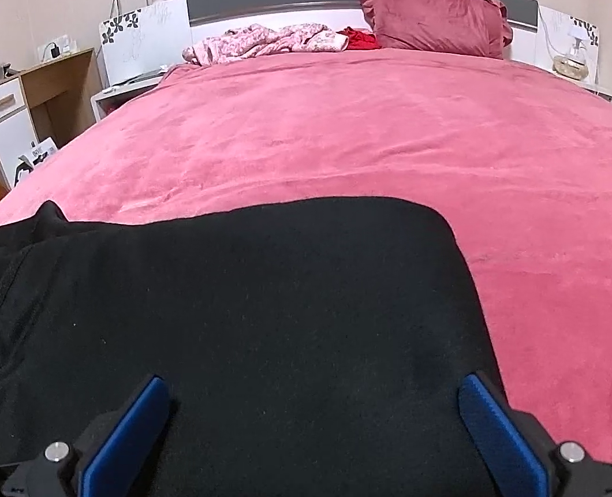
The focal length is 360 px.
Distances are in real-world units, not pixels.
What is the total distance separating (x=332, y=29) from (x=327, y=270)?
1.73 meters

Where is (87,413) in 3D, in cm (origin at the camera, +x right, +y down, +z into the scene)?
(-8.0, 5.8, 9.9)

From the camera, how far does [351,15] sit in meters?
1.44

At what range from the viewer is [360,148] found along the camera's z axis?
12.96 inches

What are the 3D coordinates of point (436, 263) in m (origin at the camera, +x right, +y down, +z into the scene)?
(0.053, 0.006, 0.136)

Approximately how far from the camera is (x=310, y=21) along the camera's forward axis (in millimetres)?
1470

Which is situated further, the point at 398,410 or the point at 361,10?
the point at 361,10

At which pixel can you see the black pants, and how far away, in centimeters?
(255, 309), 12.8 centimeters

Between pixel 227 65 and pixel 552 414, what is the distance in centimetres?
125.8

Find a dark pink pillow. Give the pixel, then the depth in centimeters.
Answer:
(440,26), 131.2 centimeters

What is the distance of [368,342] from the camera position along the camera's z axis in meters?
0.11

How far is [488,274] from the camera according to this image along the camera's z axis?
0.18 meters

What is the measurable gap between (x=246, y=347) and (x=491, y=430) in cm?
8.2

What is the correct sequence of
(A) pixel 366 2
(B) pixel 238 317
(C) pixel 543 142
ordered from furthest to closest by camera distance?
(A) pixel 366 2
(C) pixel 543 142
(B) pixel 238 317

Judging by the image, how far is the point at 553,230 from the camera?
0.21 metres

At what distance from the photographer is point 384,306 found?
124 millimetres

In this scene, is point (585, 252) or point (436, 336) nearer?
point (436, 336)

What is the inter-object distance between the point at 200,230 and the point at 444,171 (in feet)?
0.71

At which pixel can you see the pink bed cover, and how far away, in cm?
(428, 141), 34.2 cm

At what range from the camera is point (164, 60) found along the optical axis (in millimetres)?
1555
